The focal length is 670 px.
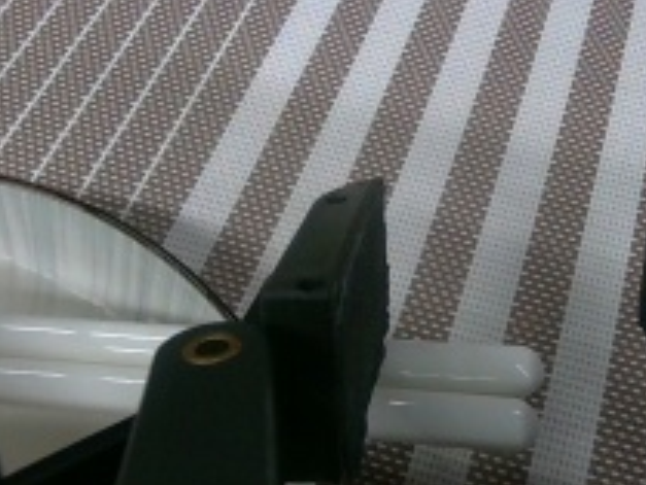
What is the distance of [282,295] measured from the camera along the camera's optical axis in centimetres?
7.3

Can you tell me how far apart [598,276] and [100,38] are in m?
0.143

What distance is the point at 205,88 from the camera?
17.9 cm

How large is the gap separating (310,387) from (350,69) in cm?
11.7

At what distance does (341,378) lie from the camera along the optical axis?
0.074m

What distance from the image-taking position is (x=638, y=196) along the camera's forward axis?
5.83 inches

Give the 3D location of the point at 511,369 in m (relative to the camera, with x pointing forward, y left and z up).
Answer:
(0.106, -0.030, -0.020)

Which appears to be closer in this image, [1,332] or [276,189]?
[1,332]

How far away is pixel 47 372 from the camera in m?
0.109

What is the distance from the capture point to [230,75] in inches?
7.06

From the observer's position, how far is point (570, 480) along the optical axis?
0.413 feet

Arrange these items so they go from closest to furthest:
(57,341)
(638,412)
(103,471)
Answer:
(103,471), (57,341), (638,412)

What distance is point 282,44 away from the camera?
0.181m

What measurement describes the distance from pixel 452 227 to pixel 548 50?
5.9 cm

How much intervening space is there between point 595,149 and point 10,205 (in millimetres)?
124

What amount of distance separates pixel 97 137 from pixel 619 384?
0.135 meters

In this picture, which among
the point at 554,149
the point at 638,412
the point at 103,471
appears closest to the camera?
the point at 103,471

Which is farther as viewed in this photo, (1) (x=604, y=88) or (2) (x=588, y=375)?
(1) (x=604, y=88)

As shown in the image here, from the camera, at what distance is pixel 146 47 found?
0.613 feet

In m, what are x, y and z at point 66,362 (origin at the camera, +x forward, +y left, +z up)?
(0.109, 0.037, -0.018)

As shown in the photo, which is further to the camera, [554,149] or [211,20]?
[211,20]

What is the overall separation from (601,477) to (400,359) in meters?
0.053

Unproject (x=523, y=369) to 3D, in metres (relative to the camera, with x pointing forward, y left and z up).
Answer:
(0.106, -0.033, -0.021)
